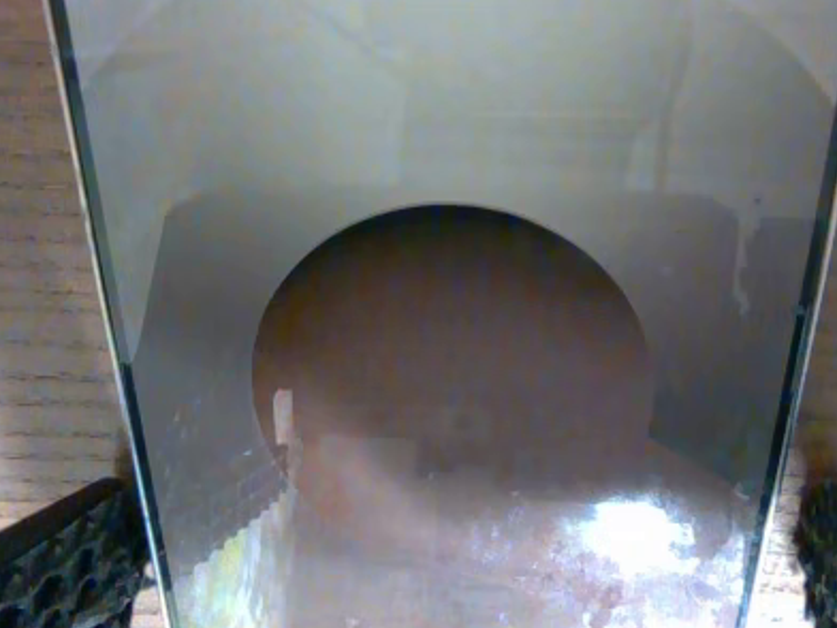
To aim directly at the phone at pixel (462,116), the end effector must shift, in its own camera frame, up.
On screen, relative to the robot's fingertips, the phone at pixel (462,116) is higher.
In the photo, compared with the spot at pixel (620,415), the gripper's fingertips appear lower.
